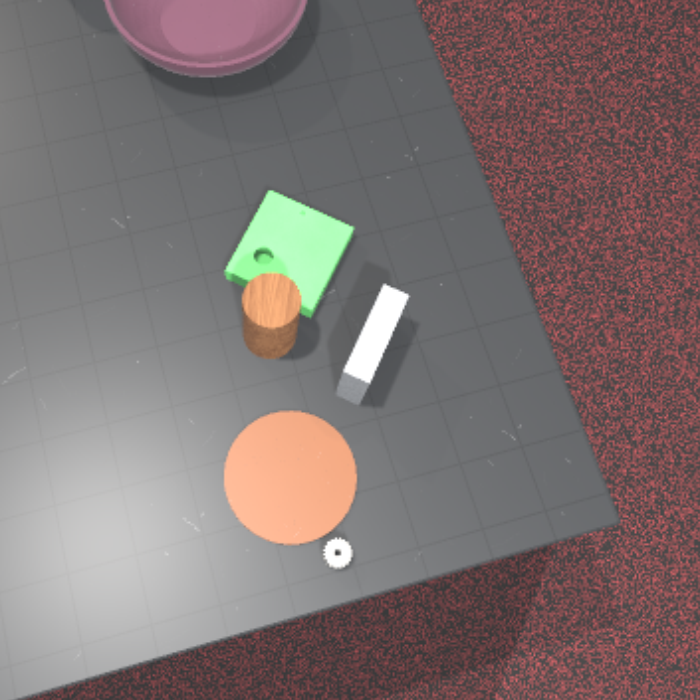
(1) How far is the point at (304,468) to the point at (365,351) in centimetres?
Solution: 10.9
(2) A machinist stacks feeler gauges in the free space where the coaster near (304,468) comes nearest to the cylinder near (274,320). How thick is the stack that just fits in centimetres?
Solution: 4.5
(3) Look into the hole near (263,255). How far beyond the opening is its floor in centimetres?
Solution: 1.5
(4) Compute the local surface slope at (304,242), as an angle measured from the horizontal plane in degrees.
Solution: 0
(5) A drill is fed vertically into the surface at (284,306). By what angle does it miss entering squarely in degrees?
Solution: 1
